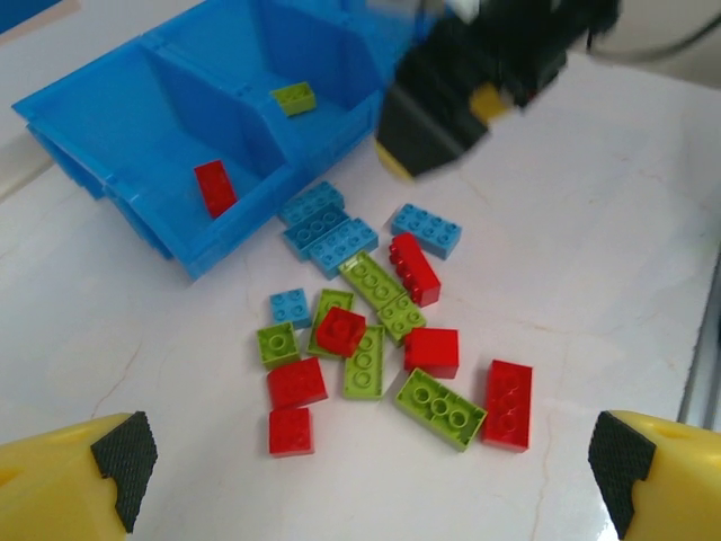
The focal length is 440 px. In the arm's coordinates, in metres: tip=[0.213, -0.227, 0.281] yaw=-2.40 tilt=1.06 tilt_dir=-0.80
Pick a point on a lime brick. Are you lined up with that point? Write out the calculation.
Lime brick: at (444, 411)
Where the gripper would land, going straight down: (388, 533)
Gap right in the picture: about 0.046 m
Gap up in the picture: about 0.080 m
Picture right, in the arm's axes = (cos(yaw), sin(yaw)) = (cos(-2.40), sin(-2.40)) = (-0.737, -0.675)
Picture up, in the arm's axes = (-sin(yaw), cos(yaw)) = (0.675, -0.737)
Move = gap right * picture right + gap up * picture up = 0.046 * (-0.737, -0.675) + 0.080 * (0.675, -0.737) = (0.020, -0.090) m
New position = tip + move = (0.213, -0.227) + (0.020, -0.090) = (0.233, -0.317) m
Distance to move = sqrt(0.020^2 + (-0.090)^2) = 0.092 m
Lined up (within 0.02 m)? 0.092 >= 0.02, so no
